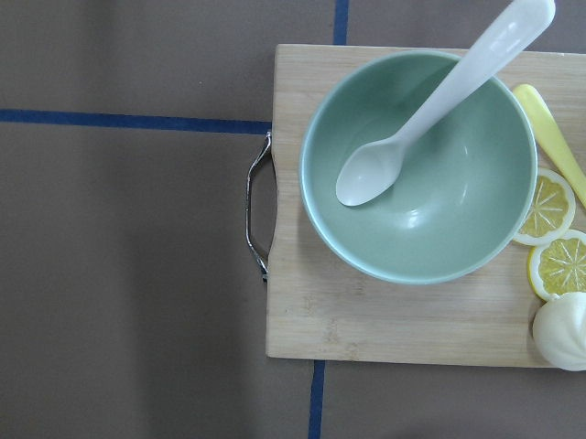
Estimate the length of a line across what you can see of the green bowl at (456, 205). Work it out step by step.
Actual size ≈ 13.5 cm
Edges: (317, 111), (520, 226)
Size in pixels = √((520 - 317)² + (226 - 111)²) = 233 px
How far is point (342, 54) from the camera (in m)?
0.31
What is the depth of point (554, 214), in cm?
31.4
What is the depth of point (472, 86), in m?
0.24
